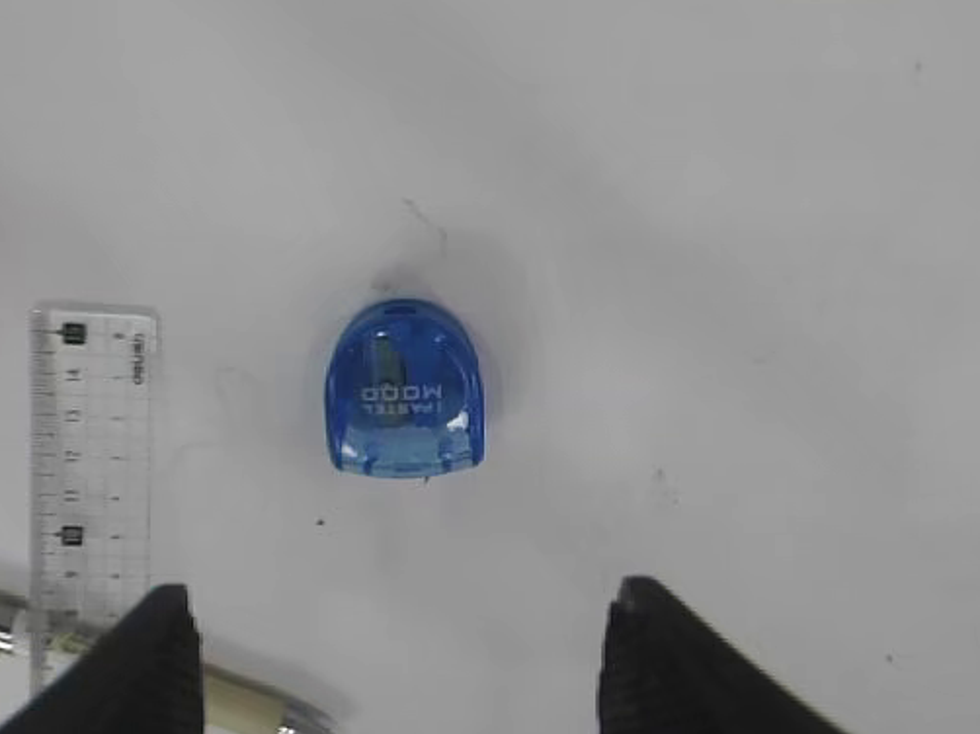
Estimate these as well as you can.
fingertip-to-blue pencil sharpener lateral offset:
0.4 cm to the right
